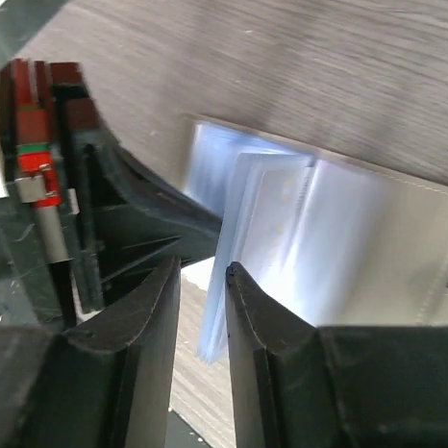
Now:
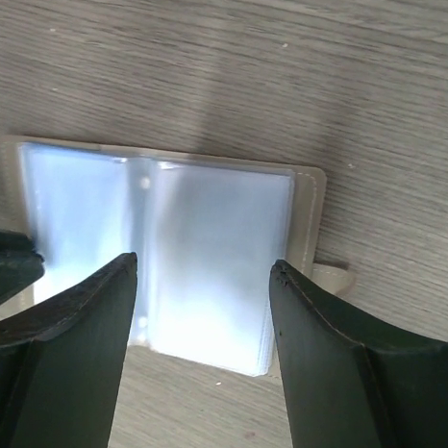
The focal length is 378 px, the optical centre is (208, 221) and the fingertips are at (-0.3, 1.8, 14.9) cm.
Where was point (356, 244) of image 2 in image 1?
out of view
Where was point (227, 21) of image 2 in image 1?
[416, 43]
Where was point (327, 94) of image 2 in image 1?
out of view
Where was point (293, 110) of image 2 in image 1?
out of view
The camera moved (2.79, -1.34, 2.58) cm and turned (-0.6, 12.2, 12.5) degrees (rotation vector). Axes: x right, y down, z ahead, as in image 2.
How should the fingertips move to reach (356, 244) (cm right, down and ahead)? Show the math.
Same point in image 1: out of view, so can't triangulate
Estimated depth: about 15.5 cm
Right of the camera = (x - centre x) * depth / focal length = (356 - 208) * 15.5 / 378 = 6.1 cm
Down from the camera = (y - centre y) * depth / focal length = (244 - 221) * 15.5 / 378 = 0.9 cm
From the fingertips = (right, down, depth) - fingertips = (6.1, 0.9, 15.5) - (-0.3, 1.8, 14.9) = (6.4, -0.9, 0.6) cm
Is that point where the fingertips would close? no
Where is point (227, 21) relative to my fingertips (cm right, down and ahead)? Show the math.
Same point in image 1: (416, 43)
Lens distortion: small
Without the rotation = (416, 43) rotated by (0.6, -12.2, -12.5) degrees = (283, 22)
Parallax in x = 283 - 227 = 56 px
Pixels from centre = 283 - 208 = 75 px
Depth = (focal length * move right - pixels from centre * move ahead) / parallax = (378 * 2.79 - 75 * 2.58) / 56 = (1054.62 - 193.5) / 56 = 861.12 / 56 = 15.4 cm
Right of the camera = (x - centre x) * depth / focal length = (227 - 208) * 15.4 / 378 = 0.8 cm
Down from the camera = (y - centre y) * depth / focal length = (21 - 221) * 15.4 / 378 = -8.1 cm
From the fingertips = (right, down, depth) - fingertips = (0.8, -8.1, 15.4) - (-0.3, 1.8, 14.9) = (1.1, -9.9, 0.5) cm
Is that point where the fingertips would close? no
